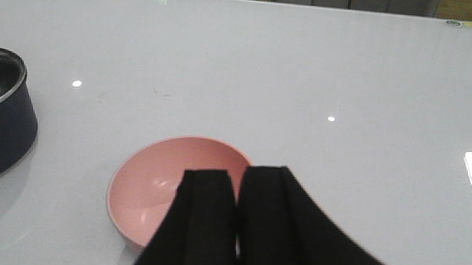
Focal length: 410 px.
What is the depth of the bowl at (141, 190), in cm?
38.1
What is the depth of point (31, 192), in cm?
43.9
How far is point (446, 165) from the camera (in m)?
0.47
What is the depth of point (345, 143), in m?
0.50
